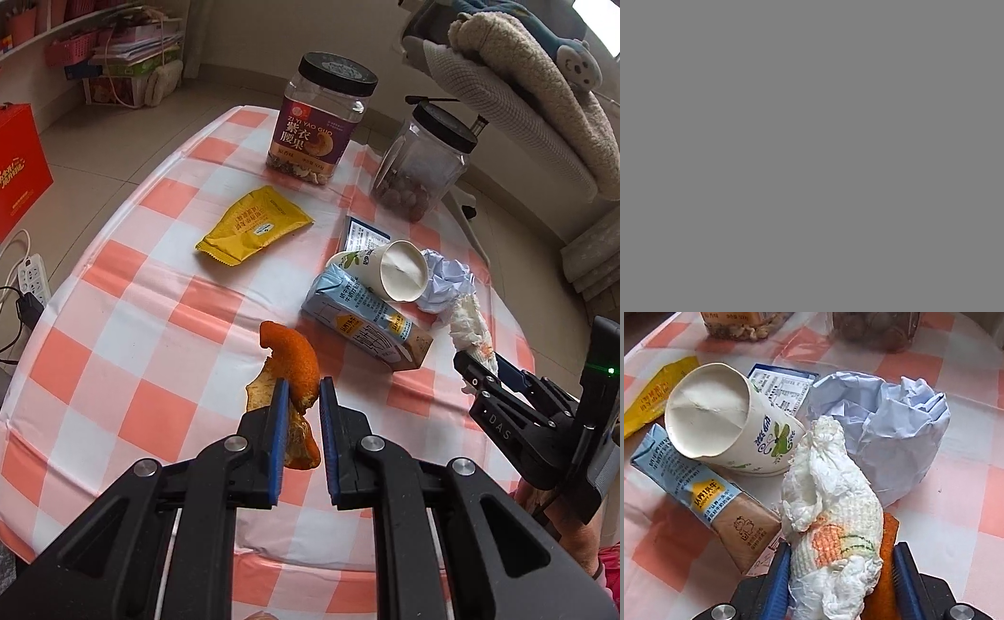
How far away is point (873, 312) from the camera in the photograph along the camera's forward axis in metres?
0.283

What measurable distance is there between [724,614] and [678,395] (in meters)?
0.131

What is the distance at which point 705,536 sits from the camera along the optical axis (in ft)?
0.693

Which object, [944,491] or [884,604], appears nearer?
[884,604]

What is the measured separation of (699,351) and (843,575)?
1.102 ft

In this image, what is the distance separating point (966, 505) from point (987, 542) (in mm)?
30

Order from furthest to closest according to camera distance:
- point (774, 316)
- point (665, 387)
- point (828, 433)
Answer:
point (774, 316) > point (665, 387) > point (828, 433)

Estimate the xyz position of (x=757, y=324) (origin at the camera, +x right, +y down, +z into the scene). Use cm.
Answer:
(-6.4, -15.3, 32.3)

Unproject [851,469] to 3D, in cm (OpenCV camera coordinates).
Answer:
(1.4, 0.1, 11.8)

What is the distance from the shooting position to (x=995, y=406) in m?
0.238

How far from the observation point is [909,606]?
8.4 cm

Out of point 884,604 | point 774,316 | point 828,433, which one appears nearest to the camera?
point 884,604

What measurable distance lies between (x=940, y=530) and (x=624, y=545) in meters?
0.231

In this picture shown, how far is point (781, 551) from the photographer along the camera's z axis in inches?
4.30

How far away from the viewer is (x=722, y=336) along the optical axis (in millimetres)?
355

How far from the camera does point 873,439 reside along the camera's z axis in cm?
16.3

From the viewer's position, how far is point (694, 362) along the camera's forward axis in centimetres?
31.9

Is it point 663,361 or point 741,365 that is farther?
point 663,361

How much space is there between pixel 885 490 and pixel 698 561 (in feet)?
0.430

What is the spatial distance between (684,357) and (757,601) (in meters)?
0.340

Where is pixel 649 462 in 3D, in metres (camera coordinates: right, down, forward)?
(-0.104, -0.002, 0.186)

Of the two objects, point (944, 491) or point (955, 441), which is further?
point (955, 441)

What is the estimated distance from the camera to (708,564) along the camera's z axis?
20.0 centimetres
